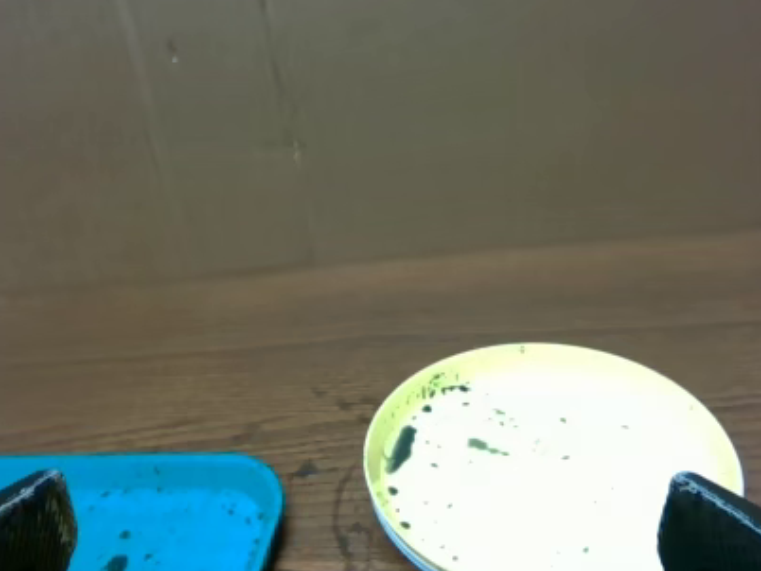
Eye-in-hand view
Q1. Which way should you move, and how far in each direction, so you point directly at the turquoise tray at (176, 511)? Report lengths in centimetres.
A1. 10.9 to the left / 19.8 down

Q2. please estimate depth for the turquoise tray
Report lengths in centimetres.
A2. 35.3

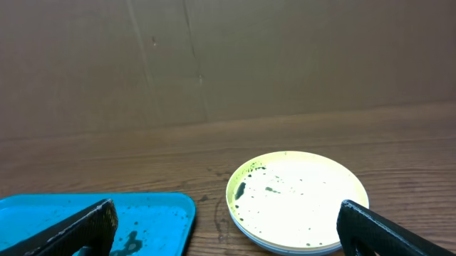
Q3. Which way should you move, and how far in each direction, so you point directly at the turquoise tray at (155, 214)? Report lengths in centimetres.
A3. 10.9 to the left / 19.8 down

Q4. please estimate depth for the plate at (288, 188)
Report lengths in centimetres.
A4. 34.3

